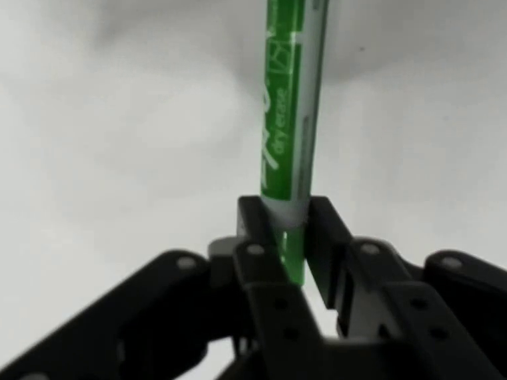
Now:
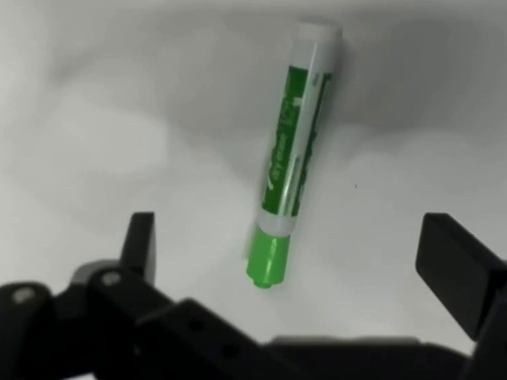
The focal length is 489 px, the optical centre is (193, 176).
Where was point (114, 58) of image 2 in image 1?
[196, 67]
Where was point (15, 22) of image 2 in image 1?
[108, 62]
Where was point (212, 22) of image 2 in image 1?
hidden
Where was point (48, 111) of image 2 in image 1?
[153, 127]
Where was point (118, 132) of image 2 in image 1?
[215, 128]
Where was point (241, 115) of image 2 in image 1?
hidden
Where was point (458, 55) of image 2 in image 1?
out of view
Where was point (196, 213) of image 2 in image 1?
hidden
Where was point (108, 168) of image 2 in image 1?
[214, 161]
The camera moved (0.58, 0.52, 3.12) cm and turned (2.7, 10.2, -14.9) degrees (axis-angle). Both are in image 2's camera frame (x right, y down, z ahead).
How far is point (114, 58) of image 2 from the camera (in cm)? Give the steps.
Match in image 1: (196, 67)
Lens distortion: small
Without the rotation = (196, 67) rotated by (-2.7, -10.2, 14.9) degrees = (135, 83)
Parallax in y = 83 - 58 = 25 px
Pixels from centre = 83 - 176 = -93 px
Depth = (focal length * move down - pixels from centre * move ahead) / parallax = (489 * 0.52 - (-93) * 3.12) / 25 = (254.28 - (-290.16)) / 25 = 544.44 / 25 = 21.8 cm
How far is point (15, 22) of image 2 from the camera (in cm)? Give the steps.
Match in image 1: (108, 62)
Lens distortion: small
Without the rotation = (108, 62) rotated by (-2.7, -10.2, 14.9) degrees = (48, 52)
Parallax in x = 48 - 15 = 33 px
Pixels from centre = 48 - 193 = -145 px
Depth = (focal length * move right - pixels from centre * move ahead) / parallax = (489 * 0.58 - (-145) * 3.12) / 33 = (283.62 - (-452.4)) / 33 = 736.02 / 33 = 22.3 cm
